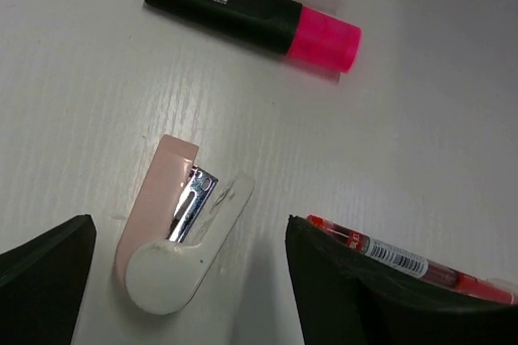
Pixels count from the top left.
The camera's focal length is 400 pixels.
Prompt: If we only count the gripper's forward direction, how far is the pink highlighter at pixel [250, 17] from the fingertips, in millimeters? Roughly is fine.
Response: around 93mm

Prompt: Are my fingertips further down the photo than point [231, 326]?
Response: no

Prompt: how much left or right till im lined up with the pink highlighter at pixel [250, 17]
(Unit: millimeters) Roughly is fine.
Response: right 29mm

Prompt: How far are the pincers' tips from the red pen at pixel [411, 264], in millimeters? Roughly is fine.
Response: around 106mm

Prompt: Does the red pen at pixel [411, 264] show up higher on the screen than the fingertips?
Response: no

